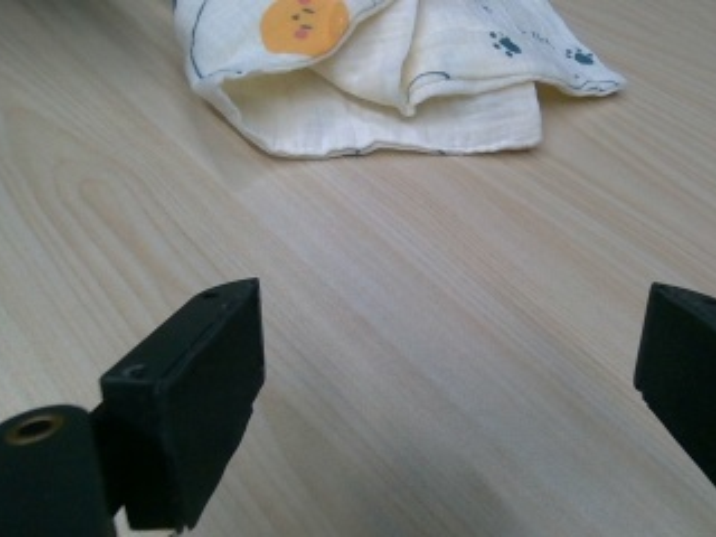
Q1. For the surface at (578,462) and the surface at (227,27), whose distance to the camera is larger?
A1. The surface at (227,27), it's more distant.

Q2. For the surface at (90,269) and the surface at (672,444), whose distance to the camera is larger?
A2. The surface at (90,269), it's more distant.

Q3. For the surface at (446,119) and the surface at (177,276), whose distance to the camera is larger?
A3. The surface at (446,119), it's more distant.

